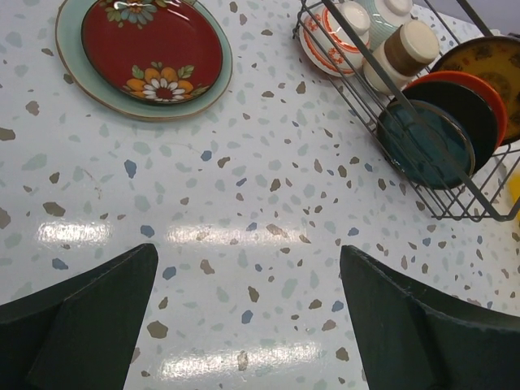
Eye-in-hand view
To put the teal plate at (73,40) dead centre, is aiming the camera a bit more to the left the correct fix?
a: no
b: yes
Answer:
b
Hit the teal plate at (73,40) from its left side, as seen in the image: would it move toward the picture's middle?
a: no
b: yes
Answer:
b
